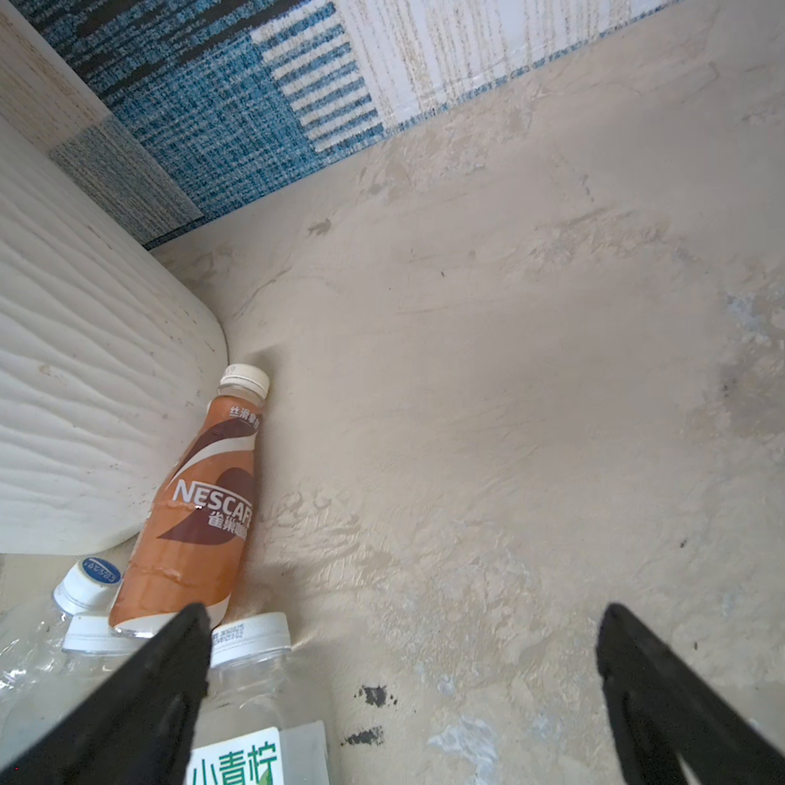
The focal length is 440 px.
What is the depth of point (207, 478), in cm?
25.9
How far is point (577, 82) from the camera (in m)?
0.34
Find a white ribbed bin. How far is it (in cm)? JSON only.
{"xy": [4, 361], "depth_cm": 20.8}
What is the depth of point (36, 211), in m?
0.22
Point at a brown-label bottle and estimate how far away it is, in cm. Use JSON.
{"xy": [187, 554], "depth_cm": 23.9}
